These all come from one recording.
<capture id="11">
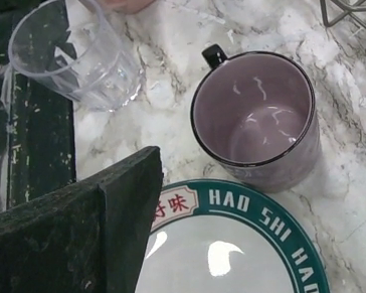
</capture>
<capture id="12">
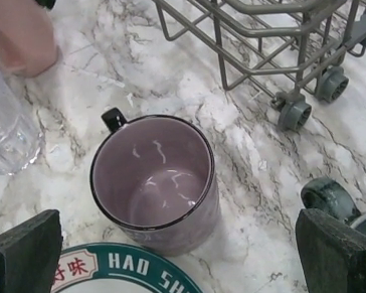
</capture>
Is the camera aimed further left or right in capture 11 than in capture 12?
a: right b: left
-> b
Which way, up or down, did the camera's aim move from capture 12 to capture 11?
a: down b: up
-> a
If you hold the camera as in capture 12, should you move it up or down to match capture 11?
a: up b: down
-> b
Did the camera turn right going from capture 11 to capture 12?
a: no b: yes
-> b
